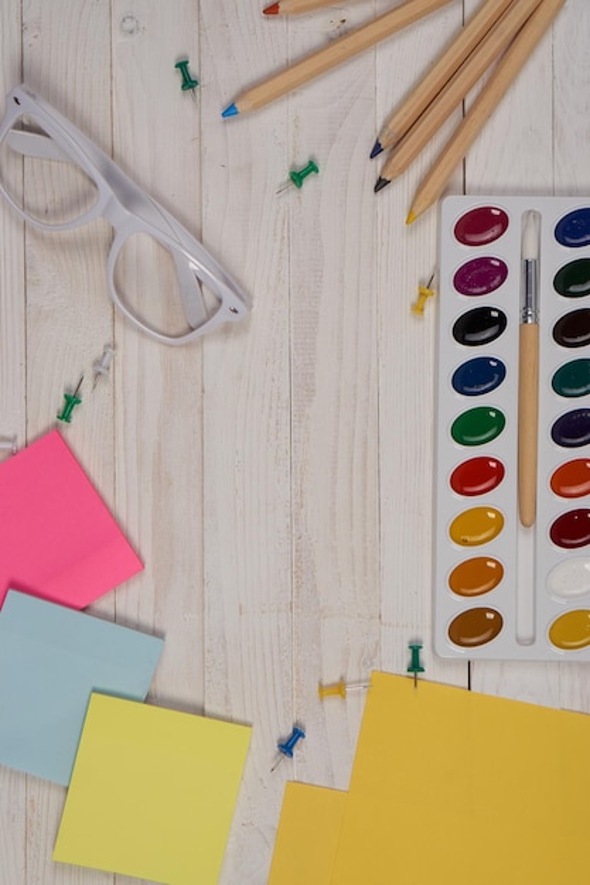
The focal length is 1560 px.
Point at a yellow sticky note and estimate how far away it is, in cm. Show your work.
Location: (152, 792)
Edge pixels: (95, 867), (208, 718)
Size in pixels = √((208 − 95)² + (867 − 718)²) = 187 px
Real size ≈ 8.5 cm
Depth = focal length × real size / size in pixels = 1560 × 8.5 / 187 = 70.9 cm
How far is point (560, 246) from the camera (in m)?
0.714
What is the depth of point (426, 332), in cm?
72.4
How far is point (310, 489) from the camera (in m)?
0.725
